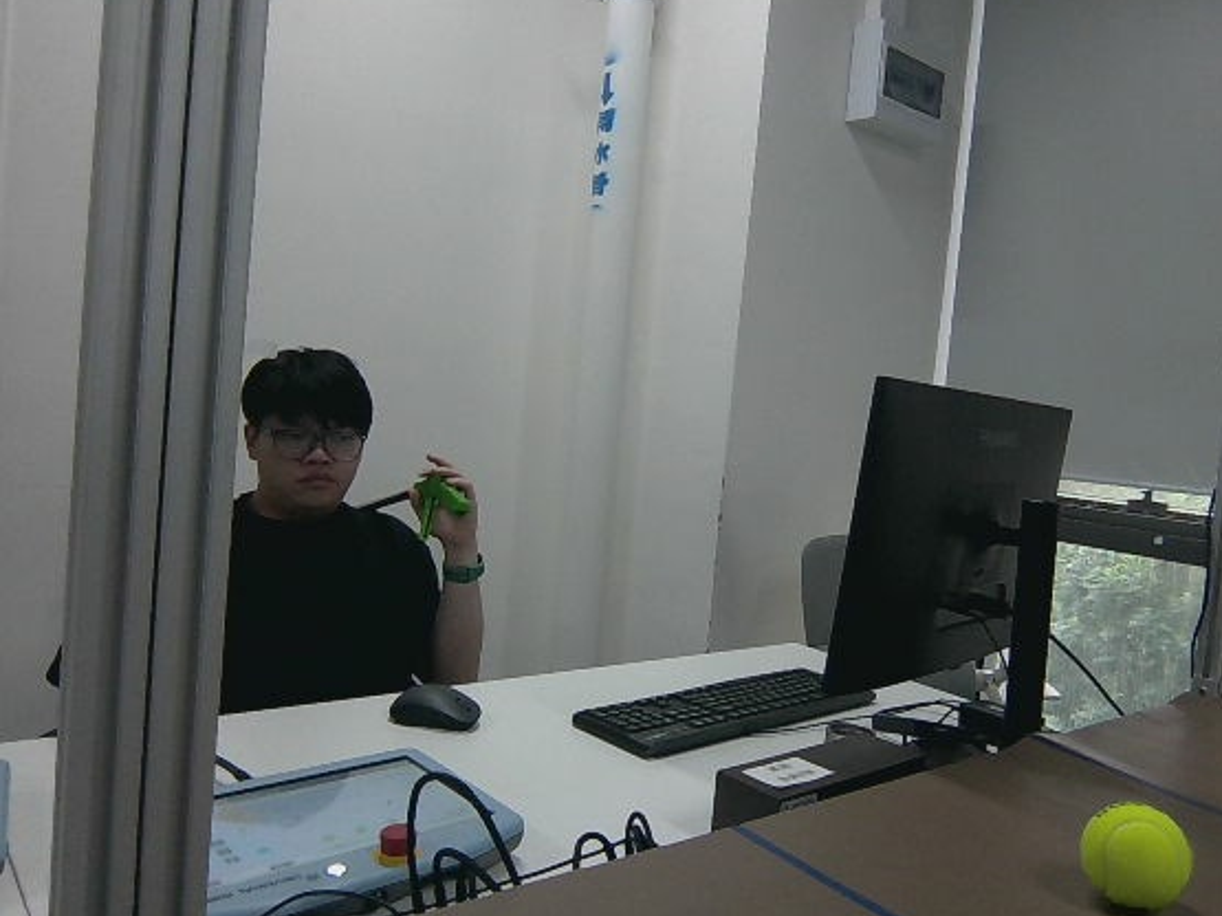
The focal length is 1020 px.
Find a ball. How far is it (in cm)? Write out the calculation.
Position in the image: (1137, 857)
Edges: (1082, 856), (1192, 856)
Size in pixels = 1192 - 1082 = 110 px
Physical size ≈ 6.8 cm
Depth = focal length × physical size / size in pixels = 1020 × 6.8 / 110 = 63.1 cm
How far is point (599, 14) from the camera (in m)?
2.751
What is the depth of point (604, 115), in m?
2.542
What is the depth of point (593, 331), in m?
2.581
